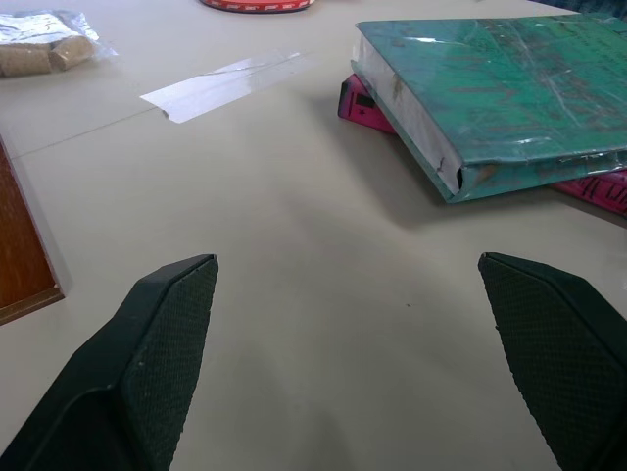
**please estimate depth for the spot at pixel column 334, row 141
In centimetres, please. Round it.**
27 centimetres

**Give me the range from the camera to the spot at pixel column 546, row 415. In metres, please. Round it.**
0.07 metres

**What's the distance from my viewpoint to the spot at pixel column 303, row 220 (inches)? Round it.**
8 inches

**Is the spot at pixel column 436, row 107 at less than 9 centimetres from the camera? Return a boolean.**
false

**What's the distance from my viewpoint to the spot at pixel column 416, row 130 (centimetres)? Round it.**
22 centimetres

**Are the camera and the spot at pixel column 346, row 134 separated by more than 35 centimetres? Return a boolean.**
false

